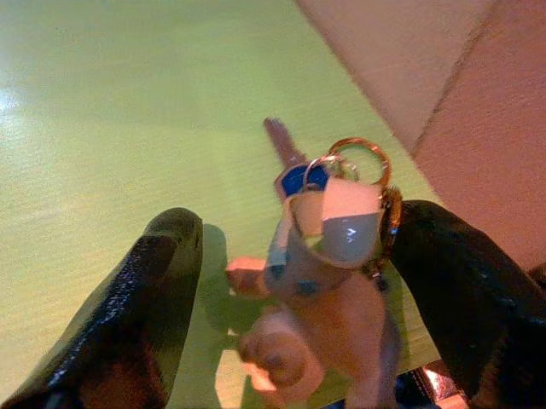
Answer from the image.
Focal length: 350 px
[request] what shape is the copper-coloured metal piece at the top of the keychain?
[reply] It's a round, open ring.
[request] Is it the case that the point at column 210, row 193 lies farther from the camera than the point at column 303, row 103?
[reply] no
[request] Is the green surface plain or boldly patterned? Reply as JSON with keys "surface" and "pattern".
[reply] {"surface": "green surface", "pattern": "plain"}
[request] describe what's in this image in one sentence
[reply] Two dark gripper fingers are on either side of a small figure-shaped keychain with a key and metal rings, over a light green surface with a pinkish area beyond it.
